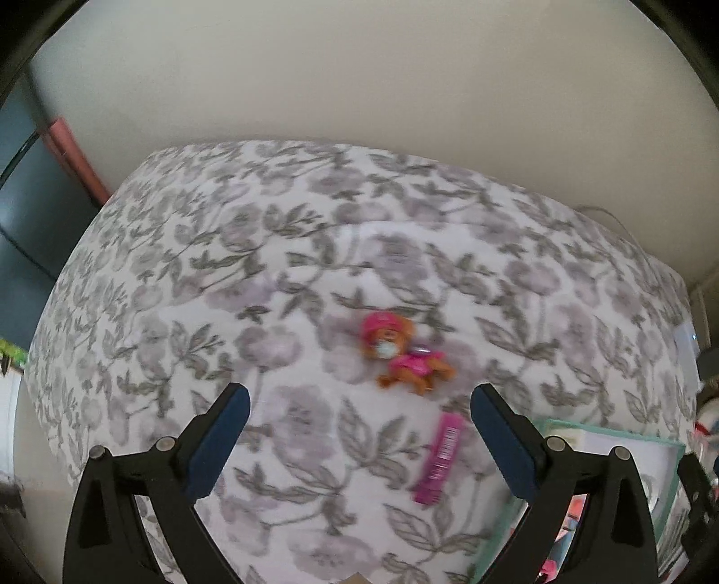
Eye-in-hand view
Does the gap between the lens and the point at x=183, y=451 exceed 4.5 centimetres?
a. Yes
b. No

a.

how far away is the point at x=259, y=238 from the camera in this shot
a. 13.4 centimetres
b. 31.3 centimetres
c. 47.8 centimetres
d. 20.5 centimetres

b.

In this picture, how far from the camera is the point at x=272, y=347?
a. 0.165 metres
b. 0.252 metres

b.

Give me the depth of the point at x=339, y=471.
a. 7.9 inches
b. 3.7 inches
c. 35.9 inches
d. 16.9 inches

a.

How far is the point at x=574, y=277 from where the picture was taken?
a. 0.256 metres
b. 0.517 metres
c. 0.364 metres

a.

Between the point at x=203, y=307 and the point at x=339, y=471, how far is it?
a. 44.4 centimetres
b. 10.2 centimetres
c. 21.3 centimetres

c.

